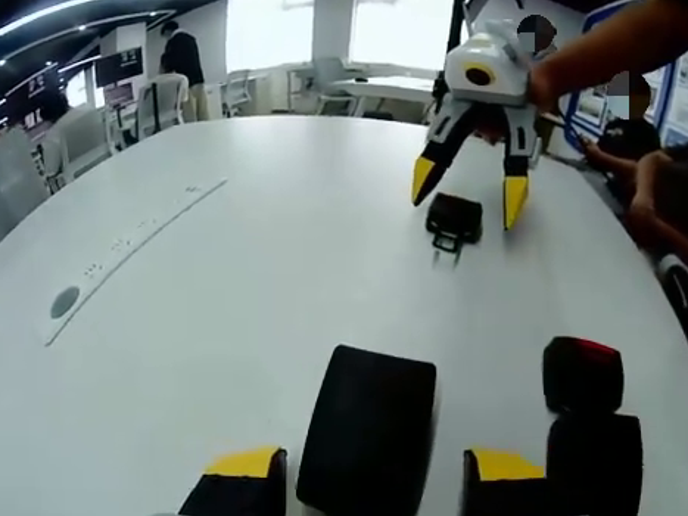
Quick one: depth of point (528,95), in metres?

0.228 m

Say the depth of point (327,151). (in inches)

18.9 in

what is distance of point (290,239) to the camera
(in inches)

10.6 in

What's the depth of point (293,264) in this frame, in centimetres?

23.9 cm

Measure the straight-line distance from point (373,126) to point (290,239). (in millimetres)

474 mm

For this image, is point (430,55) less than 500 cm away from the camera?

Yep

